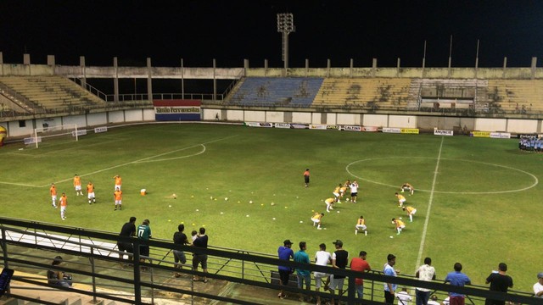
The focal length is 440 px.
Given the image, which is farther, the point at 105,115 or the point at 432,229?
the point at 105,115

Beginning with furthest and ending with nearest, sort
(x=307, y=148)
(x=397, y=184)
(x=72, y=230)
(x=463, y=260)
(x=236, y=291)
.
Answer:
(x=307, y=148)
(x=397, y=184)
(x=463, y=260)
(x=236, y=291)
(x=72, y=230)

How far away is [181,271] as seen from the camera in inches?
224

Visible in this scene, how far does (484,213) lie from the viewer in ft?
82.8

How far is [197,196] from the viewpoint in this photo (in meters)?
28.6

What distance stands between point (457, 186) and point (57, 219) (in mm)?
26063

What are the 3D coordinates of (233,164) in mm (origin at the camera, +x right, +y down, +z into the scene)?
(-3360, 1095, 39062)

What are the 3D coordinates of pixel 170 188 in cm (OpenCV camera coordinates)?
(-707, 251, 3061)

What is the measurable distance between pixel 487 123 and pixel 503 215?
4187 centimetres

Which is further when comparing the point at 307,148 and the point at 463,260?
the point at 307,148

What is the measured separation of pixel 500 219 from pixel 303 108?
48.8m

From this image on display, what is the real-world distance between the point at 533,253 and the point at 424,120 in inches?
1906

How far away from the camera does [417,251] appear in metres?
19.5

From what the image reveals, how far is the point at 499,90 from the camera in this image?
6769 cm

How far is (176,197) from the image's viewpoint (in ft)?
92.4

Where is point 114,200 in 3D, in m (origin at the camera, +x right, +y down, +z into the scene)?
(-9.90, 3.01, 27.59)

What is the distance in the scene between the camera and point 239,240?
2080 cm

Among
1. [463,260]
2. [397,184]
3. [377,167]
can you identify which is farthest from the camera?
[377,167]

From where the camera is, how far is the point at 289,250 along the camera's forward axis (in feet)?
45.4

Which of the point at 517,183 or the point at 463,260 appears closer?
the point at 463,260

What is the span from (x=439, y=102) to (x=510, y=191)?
142 ft

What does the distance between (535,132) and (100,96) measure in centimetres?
7029

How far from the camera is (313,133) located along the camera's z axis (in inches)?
2473
